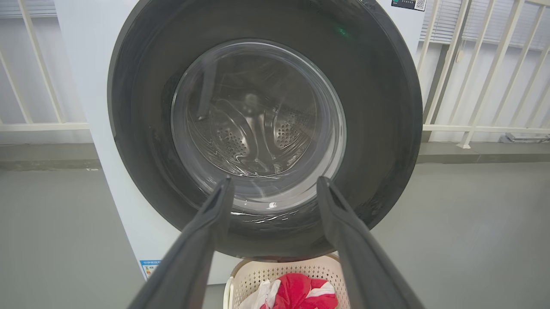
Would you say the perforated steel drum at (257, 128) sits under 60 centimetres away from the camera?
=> Yes.
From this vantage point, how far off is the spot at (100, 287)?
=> ~55.2 centimetres.
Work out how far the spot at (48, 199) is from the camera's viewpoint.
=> ~86.9 centimetres.
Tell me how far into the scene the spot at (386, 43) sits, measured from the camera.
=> ~24.1 centimetres.
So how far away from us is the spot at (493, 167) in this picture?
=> ~124.7 centimetres.
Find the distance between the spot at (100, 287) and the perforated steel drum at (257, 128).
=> ~63.1 centimetres.
